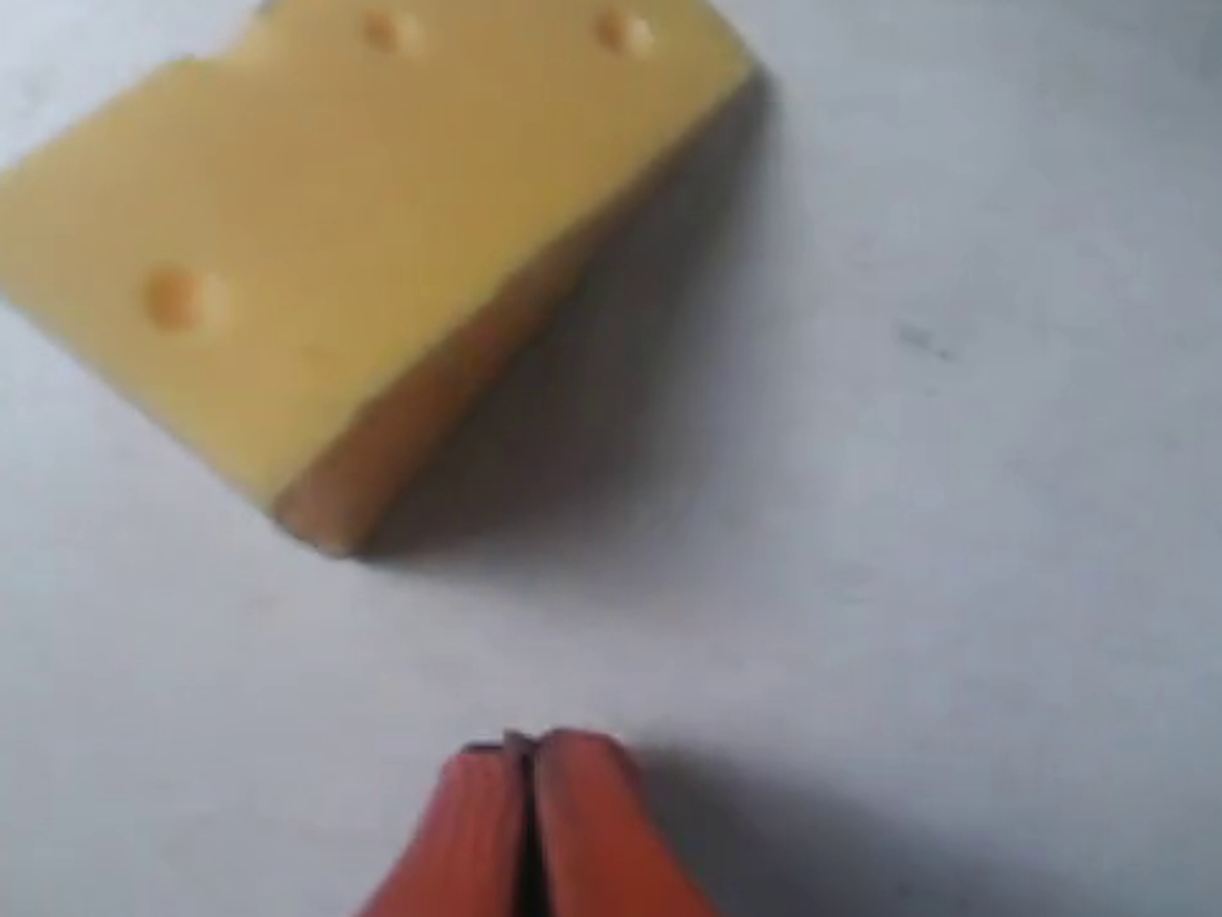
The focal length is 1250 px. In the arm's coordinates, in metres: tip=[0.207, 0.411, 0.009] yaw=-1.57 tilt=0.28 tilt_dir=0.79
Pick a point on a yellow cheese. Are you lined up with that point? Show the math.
Yellow cheese: pixel (306, 233)
Spot straight below the gripper: (560, 773)
Error right in the picture ≈ -0.016 m
Error up in the picture ≈ 0.055 m
Picture right, in the arm's axes = (cos(yaw), sin(yaw)) = (cos(-1.57), sin(-1.57)) = (0.001, -1.000)
Picture up, in the arm's axes = (-sin(yaw), cos(yaw)) = (1.000, 0.001)
Move = error right × picture right + error up × picture up = -0.016 × (0.001, -1.000) + 0.055 × (1.000, 0.001) = (0.055, 0.016) m
Target = tip + move = (0.207, 0.411) + (0.055, 0.016) = (0.262, 0.427) m
Length of the move = √(0.055² + 0.016²) = 0.057 m
Lined up (within 0.02 m)? 0.057 ≥ 0.02, so no
